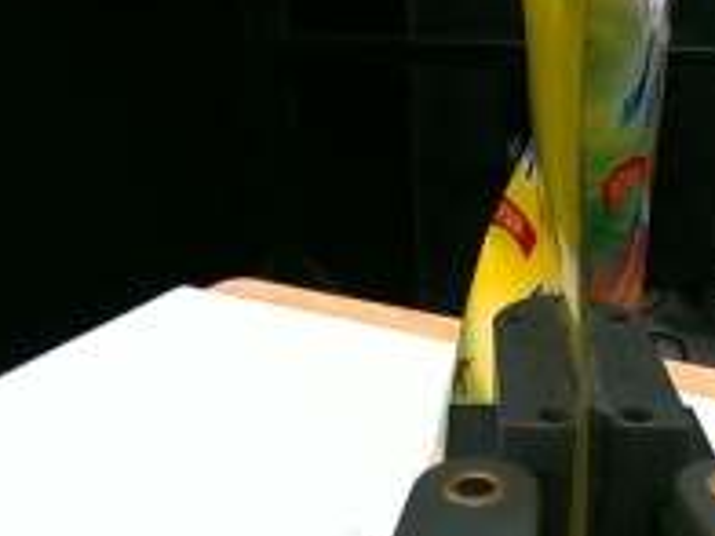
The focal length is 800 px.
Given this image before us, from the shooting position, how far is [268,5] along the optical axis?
59.14 inches

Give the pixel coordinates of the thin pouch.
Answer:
(589, 114)

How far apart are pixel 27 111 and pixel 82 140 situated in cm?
9.2

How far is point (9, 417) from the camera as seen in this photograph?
0.52 m

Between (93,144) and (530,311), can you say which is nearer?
(530,311)

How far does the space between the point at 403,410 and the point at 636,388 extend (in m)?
0.39

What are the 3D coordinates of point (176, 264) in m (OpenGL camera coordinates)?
(-0.318, 0.003, -1.521)

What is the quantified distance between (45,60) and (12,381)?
86.7cm

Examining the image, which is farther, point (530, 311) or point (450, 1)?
point (450, 1)

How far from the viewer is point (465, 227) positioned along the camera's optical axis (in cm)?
157.8

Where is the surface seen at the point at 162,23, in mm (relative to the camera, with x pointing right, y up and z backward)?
(-315, 405, -1434)

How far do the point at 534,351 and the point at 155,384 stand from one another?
47.1cm

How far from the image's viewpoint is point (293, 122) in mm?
1582

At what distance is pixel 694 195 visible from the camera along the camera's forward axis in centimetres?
160.5

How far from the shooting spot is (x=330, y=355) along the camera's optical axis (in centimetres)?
54.2

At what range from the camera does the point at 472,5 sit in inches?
57.58

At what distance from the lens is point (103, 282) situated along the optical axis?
143.0 cm

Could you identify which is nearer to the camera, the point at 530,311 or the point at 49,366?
the point at 530,311
